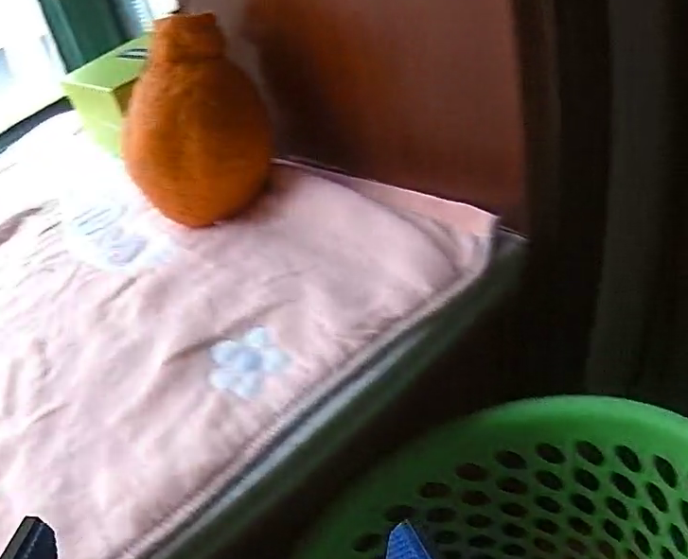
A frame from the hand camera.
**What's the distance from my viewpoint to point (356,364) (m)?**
0.270

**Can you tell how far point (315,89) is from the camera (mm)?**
395

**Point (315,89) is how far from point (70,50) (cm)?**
61.2

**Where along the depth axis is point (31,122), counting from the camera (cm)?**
80.3

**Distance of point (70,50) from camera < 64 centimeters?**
No

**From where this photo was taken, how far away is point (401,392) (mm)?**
286

